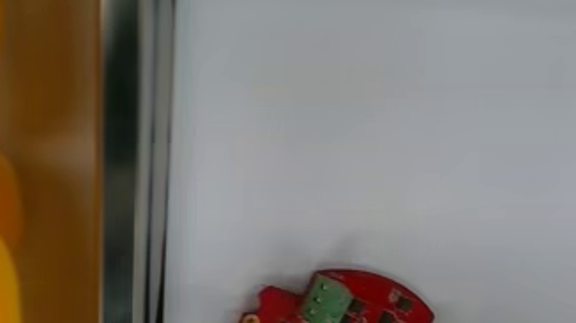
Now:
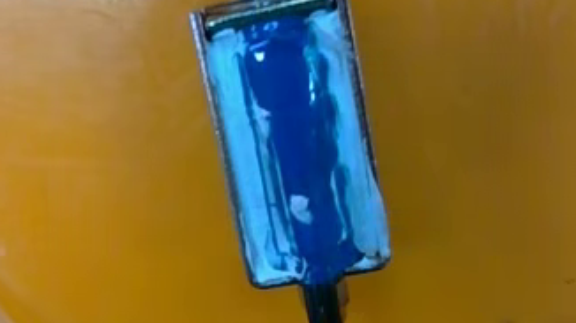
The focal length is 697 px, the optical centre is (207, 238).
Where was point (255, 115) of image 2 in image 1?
out of view
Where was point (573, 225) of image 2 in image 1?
out of view
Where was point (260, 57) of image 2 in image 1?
out of view
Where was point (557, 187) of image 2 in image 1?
out of view
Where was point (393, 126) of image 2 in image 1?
out of view
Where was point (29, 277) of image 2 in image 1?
out of view
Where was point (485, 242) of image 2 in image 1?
out of view
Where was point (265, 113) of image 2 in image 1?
out of view
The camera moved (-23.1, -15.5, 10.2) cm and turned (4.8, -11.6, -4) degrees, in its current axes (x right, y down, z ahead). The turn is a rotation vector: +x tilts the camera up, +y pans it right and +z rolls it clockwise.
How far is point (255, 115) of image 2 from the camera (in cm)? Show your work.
Same point in image 1: out of view, so can't triangulate
Estimated depth ~ 6.9 cm
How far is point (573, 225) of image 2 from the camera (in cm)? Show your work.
Same point in image 1: out of view, so can't triangulate
Estimated depth ~ 8.7 cm
